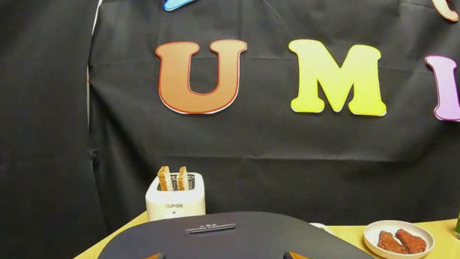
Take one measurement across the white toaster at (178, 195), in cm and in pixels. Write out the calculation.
Real span ≈ 11.7 cm
Endpoints: (146, 199), (204, 192)
Span in the image = √((204 − 146)² + (199 − 192)²) = 58 px
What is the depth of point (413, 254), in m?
0.36
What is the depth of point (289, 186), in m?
0.73
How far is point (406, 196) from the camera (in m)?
0.70
